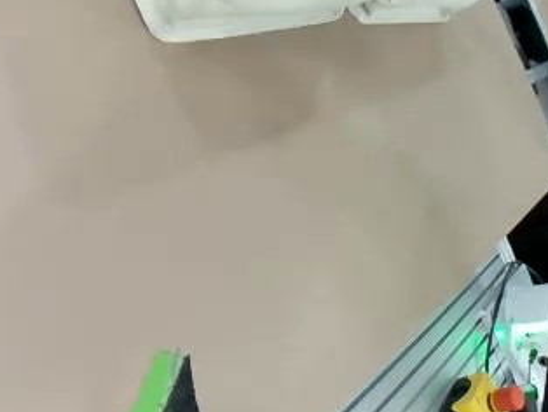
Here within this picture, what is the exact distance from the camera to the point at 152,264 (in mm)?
399

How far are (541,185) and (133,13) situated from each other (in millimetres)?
777

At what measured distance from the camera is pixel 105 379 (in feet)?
1.145

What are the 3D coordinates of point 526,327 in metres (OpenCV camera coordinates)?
(0.425, 0.211, 1.005)

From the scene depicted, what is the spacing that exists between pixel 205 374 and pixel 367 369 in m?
0.172

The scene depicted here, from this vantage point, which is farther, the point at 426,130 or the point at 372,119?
the point at 426,130

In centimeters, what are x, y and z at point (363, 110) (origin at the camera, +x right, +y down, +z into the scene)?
(9.2, -9.8, 64.2)

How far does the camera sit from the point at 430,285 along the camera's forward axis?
632mm

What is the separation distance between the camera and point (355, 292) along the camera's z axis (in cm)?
54.0

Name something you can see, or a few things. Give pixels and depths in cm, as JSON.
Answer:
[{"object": "yellow stop button", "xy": [477, 407], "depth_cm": 80.4}]

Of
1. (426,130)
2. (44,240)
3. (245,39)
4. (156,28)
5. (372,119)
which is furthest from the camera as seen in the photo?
(426,130)

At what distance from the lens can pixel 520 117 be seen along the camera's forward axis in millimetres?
1017

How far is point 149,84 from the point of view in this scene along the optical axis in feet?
1.450

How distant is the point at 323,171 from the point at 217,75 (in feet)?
0.434

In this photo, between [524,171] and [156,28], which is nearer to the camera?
[156,28]

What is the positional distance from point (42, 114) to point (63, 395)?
0.547 feet

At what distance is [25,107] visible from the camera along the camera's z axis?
0.364 m

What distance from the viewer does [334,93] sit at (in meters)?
0.613
